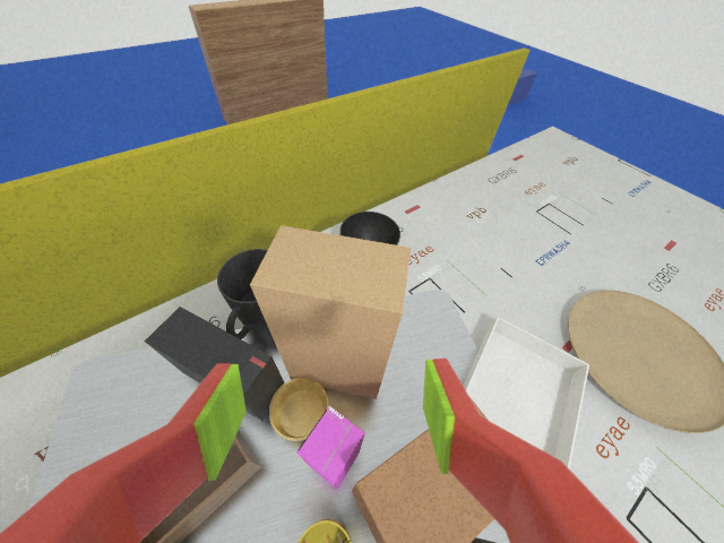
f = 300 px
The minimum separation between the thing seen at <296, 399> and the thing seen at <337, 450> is 1.1 centimetres.
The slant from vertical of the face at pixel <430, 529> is 90°.
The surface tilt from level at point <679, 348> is 0°.
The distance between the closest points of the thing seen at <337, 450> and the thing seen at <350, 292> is 4.9 centimetres.
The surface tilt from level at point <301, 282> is 0°.
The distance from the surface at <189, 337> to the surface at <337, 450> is 20.6 centimetres.
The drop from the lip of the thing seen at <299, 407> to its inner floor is 2.7 centimetres.
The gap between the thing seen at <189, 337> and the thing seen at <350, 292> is 0.9 centimetres.
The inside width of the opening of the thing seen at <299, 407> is 6.7 centimetres.
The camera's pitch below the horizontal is 52°.
